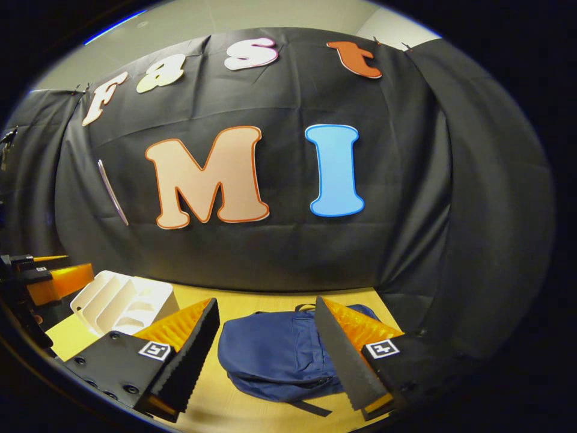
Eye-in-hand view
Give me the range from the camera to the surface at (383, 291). 74.1 centimetres
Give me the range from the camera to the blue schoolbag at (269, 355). 38.1 centimetres
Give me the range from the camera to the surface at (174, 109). 48.1 centimetres
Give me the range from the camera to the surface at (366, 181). 60.2 centimetres
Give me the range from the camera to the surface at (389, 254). 69.1 centimetres
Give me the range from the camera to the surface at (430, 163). 59.0 centimetres
